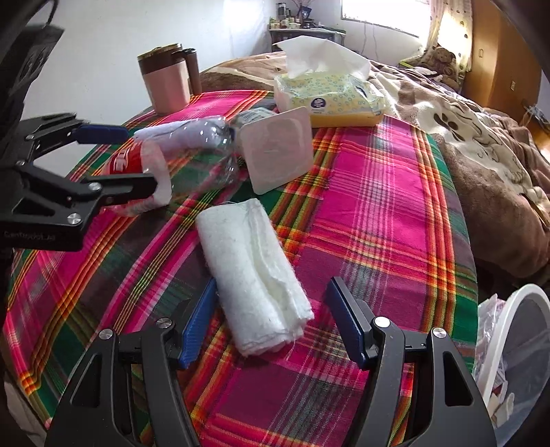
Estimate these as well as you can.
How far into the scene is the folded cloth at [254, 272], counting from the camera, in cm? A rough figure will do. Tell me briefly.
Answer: Roughly 11cm.
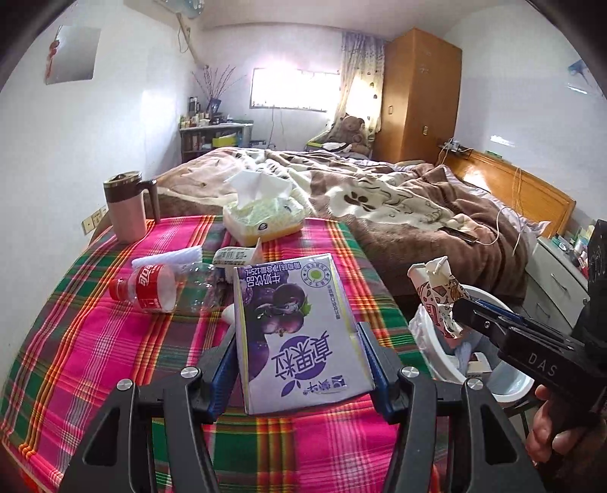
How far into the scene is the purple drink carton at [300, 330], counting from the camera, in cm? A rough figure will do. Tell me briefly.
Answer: Roughly 9cm.
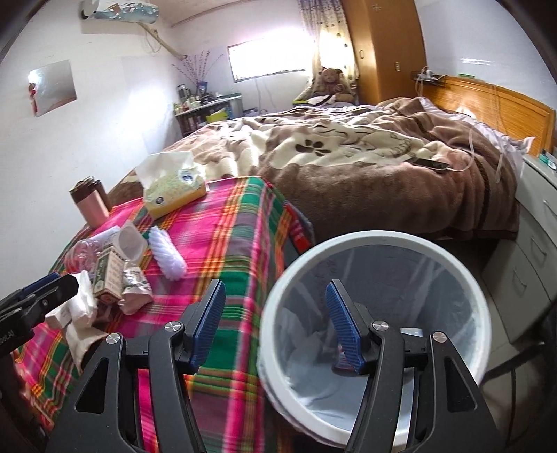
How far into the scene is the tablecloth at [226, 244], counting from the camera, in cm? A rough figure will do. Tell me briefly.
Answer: Roughly 29cm.
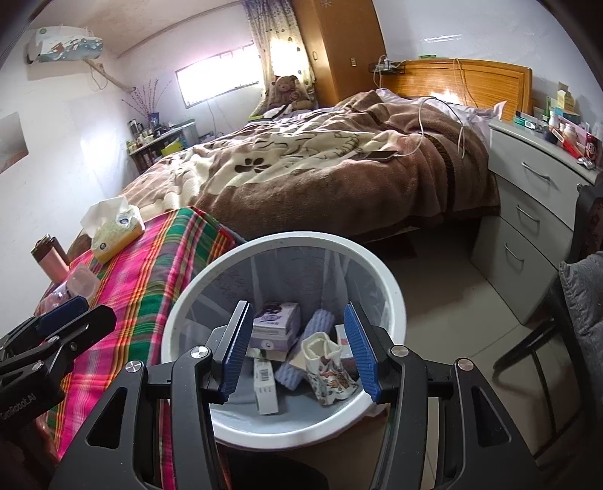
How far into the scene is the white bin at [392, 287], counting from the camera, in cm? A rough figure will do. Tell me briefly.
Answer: Roughly 19cm.
